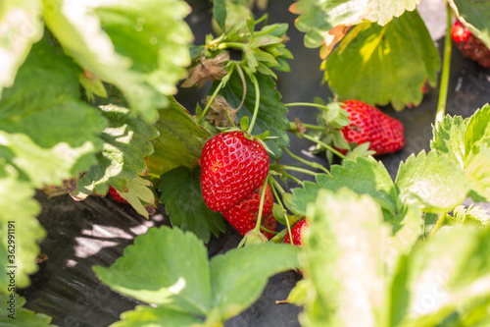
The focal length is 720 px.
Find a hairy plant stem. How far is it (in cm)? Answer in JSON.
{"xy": [445, 72], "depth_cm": 41.5}
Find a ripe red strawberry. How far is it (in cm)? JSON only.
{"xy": [231, 169], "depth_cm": 33.8}
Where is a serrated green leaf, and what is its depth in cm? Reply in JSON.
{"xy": [164, 271], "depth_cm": 28.0}
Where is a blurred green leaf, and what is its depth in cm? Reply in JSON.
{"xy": [384, 63], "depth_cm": 41.8}
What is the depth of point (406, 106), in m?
0.422
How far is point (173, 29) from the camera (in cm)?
25.7
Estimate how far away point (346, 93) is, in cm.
41.9
